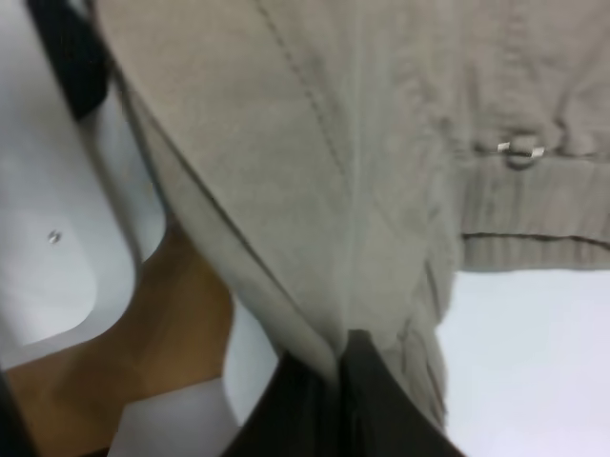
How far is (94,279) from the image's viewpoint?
288mm

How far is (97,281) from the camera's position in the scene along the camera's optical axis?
0.288 metres

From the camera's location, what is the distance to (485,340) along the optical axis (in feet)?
1.135

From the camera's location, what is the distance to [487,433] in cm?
36.5

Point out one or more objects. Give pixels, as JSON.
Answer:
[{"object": "gathered elastic waistband", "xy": [535, 206]}, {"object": "small white label", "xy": [537, 151]}]

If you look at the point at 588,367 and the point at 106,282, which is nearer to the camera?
the point at 106,282

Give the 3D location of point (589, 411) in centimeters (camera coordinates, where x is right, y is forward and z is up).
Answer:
(17.8, 37.0, -11.5)

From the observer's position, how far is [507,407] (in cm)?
36.1

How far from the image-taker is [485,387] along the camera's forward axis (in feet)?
1.165

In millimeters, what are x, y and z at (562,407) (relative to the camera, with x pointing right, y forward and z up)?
(160, 367, -112)

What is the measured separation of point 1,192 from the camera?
10.76 inches

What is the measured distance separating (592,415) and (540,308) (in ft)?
0.286

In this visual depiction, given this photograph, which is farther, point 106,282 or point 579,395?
point 579,395

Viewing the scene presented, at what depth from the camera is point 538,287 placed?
0.340 metres

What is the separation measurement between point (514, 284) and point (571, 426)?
110 millimetres

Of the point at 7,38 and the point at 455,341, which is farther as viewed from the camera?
the point at 455,341

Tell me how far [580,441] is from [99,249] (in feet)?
1.041

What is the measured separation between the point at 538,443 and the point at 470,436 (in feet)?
0.152
